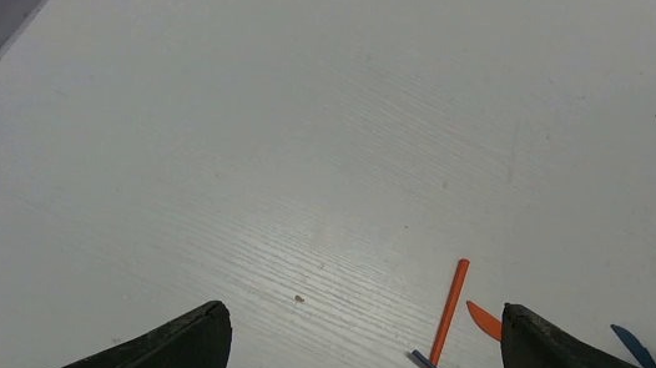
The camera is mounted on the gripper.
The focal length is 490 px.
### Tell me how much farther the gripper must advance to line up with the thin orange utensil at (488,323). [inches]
Around 4.9 inches.

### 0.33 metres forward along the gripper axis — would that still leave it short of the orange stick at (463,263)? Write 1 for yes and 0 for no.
0

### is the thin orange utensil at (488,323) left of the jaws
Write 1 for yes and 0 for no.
0

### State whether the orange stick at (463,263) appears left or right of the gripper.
Right.

